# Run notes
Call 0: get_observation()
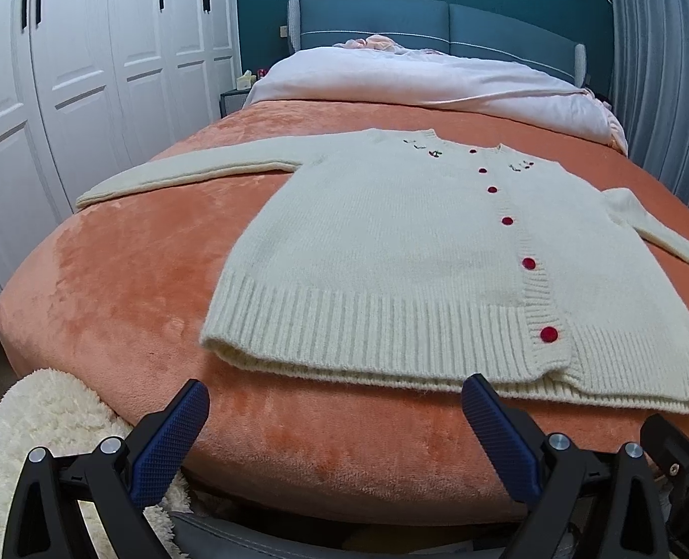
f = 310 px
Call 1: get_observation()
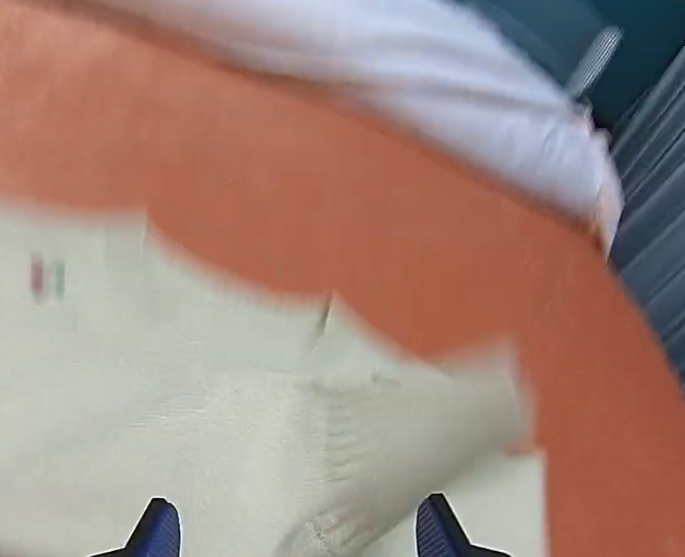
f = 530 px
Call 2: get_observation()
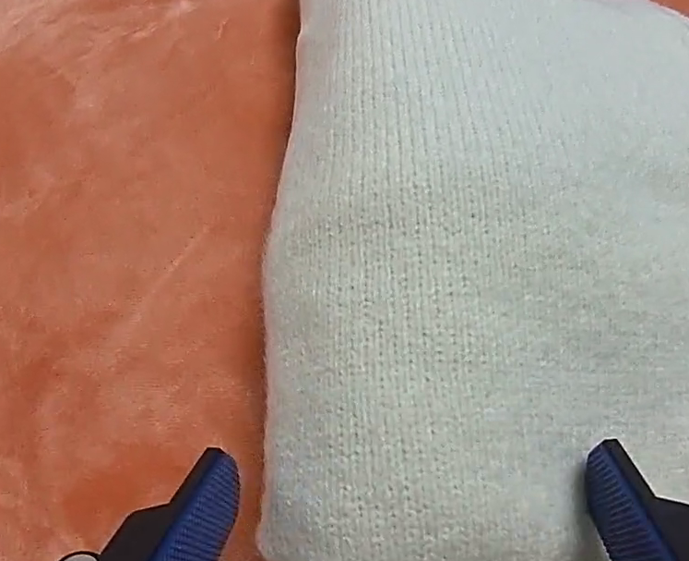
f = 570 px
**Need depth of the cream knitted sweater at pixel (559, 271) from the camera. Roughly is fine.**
13 centimeters

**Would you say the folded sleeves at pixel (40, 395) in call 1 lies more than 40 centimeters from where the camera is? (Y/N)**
N

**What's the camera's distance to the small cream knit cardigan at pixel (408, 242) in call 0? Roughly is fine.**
26 centimeters

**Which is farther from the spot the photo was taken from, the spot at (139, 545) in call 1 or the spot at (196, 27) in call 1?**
the spot at (196, 27) in call 1

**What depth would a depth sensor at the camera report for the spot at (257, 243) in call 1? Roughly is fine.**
43 centimeters

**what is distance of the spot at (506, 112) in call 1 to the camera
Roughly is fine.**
107 centimeters

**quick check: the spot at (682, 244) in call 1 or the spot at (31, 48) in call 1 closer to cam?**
the spot at (31, 48) in call 1

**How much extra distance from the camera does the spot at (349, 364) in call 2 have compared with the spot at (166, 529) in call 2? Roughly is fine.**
3 centimeters

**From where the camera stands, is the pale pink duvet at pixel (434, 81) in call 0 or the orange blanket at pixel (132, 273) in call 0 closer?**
the orange blanket

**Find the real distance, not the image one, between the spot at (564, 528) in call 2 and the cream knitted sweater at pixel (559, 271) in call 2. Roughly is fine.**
6 centimeters

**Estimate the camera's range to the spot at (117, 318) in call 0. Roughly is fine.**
20 centimeters

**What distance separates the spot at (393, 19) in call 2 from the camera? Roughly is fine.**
16 centimeters

